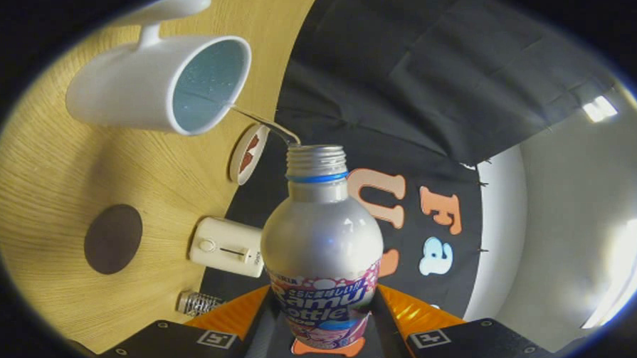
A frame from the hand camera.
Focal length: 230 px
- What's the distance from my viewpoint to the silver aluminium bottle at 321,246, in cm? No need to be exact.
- 10 centimeters
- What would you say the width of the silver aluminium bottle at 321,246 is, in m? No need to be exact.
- 0.06 meters
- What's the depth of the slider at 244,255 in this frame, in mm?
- 484 millimeters
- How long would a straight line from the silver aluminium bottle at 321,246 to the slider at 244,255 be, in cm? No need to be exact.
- 43 centimeters
